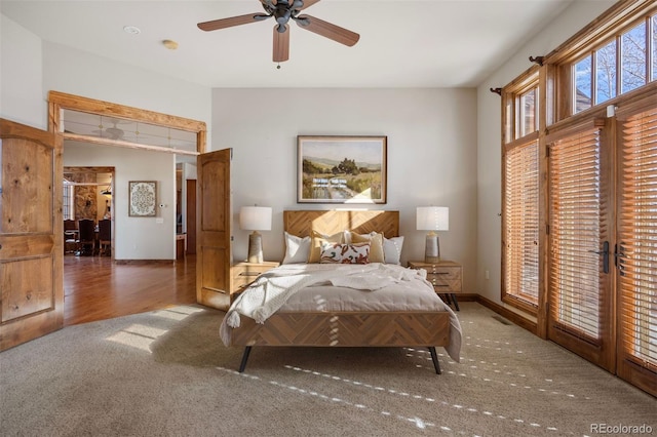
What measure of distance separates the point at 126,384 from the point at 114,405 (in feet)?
0.96

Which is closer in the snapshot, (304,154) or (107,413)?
(107,413)

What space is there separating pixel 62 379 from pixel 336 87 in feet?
15.1

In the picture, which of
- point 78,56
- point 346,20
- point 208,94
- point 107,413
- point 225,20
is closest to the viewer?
point 107,413

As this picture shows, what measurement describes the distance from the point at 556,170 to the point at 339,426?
9.94ft

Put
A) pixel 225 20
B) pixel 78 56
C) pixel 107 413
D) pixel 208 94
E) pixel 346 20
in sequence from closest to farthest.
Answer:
pixel 107 413 → pixel 225 20 → pixel 346 20 → pixel 78 56 → pixel 208 94

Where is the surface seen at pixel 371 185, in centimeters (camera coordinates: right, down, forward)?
(65, -51, 500)

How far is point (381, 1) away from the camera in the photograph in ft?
9.79

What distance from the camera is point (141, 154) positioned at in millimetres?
8297

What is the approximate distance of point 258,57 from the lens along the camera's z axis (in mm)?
4078

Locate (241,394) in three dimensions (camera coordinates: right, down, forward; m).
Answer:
(-0.60, 1.22, 2.29)

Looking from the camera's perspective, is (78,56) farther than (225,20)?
Yes

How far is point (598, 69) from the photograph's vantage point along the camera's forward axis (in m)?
2.89

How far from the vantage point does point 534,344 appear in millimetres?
3234

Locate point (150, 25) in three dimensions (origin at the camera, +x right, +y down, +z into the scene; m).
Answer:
(-1.81, -1.97, 3.36)

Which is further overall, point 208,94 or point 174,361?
point 208,94

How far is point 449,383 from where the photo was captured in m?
2.45

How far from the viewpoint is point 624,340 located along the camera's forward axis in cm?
248

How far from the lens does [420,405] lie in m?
2.15

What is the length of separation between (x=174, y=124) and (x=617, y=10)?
4.89m

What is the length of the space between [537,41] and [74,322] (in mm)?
6061

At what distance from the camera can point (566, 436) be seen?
73.3 inches

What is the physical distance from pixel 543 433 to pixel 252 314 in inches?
80.0
